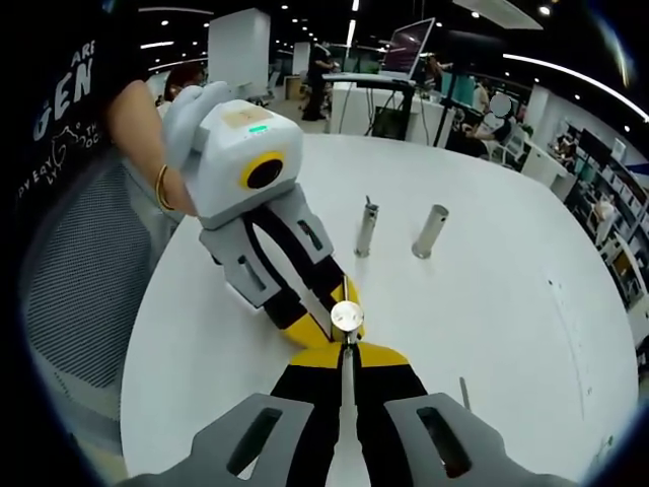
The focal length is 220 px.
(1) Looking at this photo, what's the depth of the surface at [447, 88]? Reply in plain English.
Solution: 119.5cm or so.
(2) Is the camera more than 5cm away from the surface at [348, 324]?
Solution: yes
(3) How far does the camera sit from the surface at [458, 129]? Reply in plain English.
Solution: About 175.1cm.
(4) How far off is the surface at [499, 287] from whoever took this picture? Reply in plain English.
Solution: It's about 21.5cm away.
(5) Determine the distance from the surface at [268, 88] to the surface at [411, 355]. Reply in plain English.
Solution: They're about 457.1cm apart.
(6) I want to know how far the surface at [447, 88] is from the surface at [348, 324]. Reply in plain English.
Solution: About 191.0cm.
